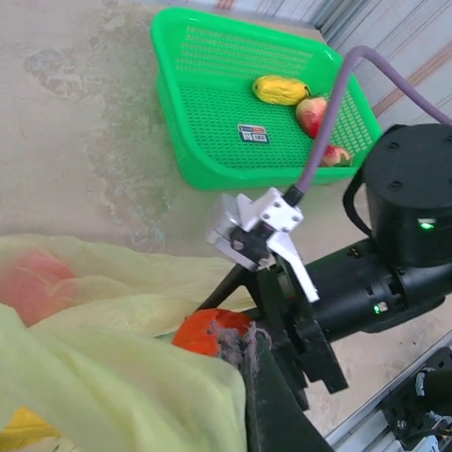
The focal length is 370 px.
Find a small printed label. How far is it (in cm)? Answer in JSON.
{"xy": [252, 134], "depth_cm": 59.6}
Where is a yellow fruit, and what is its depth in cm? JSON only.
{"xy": [277, 89], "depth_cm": 61.9}
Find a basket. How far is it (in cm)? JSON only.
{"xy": [213, 56], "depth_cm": 56.2}
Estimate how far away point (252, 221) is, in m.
0.206
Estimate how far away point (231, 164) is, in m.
0.548
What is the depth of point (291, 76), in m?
0.666
